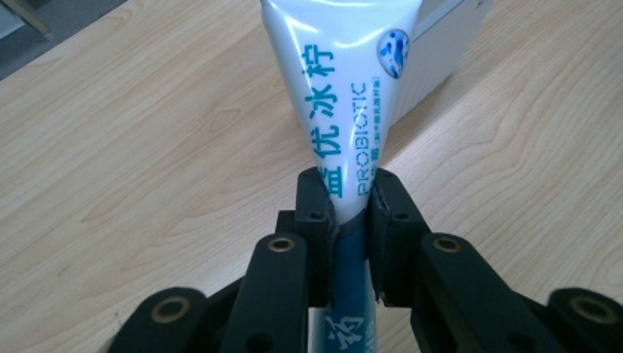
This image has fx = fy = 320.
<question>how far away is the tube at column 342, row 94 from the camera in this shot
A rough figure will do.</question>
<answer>approx. 8 centimetres</answer>
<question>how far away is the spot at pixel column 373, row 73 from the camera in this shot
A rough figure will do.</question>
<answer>approx. 8 centimetres</answer>
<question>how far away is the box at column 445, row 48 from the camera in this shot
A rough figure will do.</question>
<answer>approx. 20 centimetres</answer>
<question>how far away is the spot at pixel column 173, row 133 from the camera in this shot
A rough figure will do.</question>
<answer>approx. 28 centimetres</answer>
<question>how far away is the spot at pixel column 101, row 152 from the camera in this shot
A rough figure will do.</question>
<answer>approx. 28 centimetres</answer>
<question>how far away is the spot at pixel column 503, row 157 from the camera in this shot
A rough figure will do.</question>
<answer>approx. 25 centimetres</answer>
